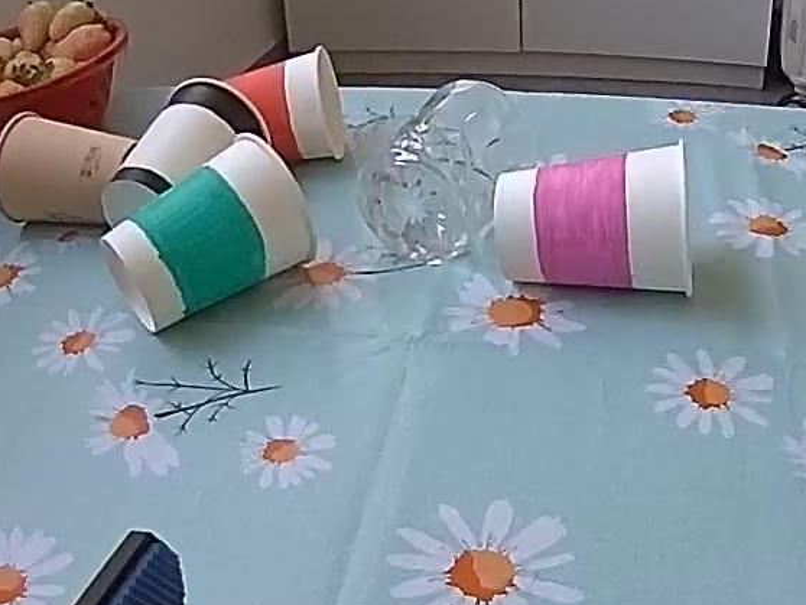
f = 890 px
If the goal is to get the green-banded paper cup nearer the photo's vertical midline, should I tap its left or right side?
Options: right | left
left
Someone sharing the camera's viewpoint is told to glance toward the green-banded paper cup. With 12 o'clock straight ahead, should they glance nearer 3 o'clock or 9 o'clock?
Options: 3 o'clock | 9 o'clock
9 o'clock
